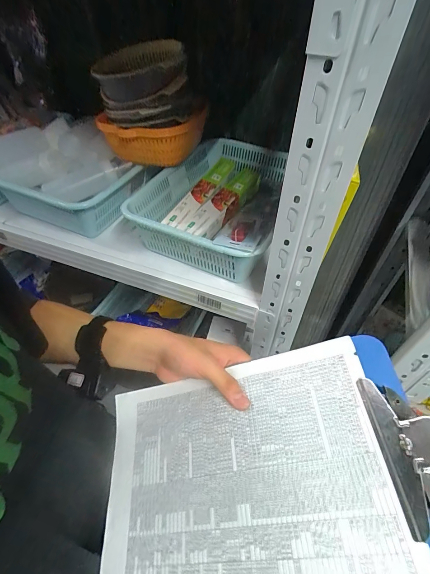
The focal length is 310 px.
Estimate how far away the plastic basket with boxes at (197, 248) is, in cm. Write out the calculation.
Edge pixels: (121, 205), (269, 242)
Physical span ≈ 35.2 cm
Span in the image = √((269 - 121)² + (242 - 205)²) = 153 px
Depth = focal length × physical span / span in the image = 310 × 35.2 / 153 = 71.3 cm
